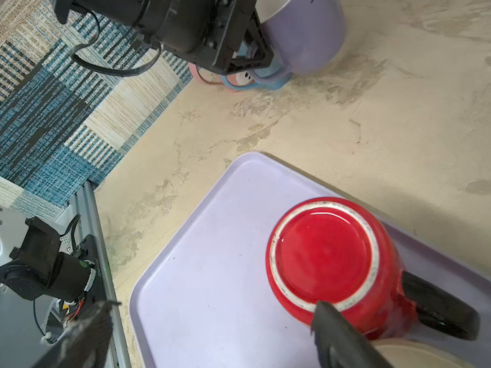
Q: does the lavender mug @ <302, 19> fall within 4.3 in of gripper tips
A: No
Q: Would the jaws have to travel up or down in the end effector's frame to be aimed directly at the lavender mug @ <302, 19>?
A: Up
